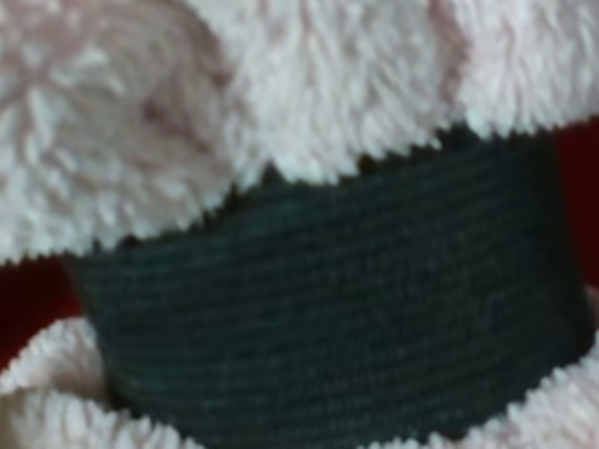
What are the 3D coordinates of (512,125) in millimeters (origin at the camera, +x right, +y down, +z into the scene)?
(19, -9, 103)

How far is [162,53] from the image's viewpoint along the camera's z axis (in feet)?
0.280

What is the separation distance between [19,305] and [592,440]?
0.323ft

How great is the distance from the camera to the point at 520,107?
0.334ft

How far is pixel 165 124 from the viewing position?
9.0 cm

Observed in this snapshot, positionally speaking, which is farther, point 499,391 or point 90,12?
point 499,391

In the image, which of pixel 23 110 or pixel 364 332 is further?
pixel 364 332

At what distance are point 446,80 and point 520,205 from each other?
1.6 cm

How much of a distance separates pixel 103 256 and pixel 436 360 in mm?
32

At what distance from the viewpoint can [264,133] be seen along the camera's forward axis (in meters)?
0.096

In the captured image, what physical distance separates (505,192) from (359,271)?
0.016 m

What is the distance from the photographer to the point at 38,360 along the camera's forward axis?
12.2 centimetres

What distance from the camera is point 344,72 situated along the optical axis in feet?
0.303

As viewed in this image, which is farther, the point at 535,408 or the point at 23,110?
the point at 535,408

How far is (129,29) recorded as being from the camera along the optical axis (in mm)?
82

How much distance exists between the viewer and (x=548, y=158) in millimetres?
112

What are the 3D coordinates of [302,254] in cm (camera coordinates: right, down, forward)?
(0.0, 0.3, 10.1)
